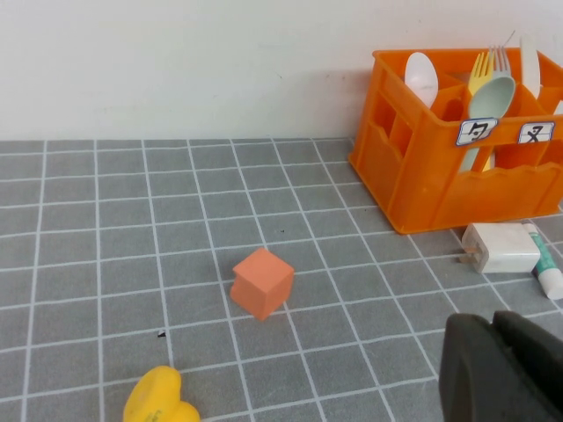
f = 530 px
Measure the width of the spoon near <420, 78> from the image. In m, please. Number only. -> 0.03
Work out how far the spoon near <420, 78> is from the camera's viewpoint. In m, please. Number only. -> 0.51
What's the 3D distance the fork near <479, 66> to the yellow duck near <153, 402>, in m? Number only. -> 0.45
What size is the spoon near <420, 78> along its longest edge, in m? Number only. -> 0.04
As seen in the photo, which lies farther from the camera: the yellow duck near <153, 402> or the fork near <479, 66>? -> fork
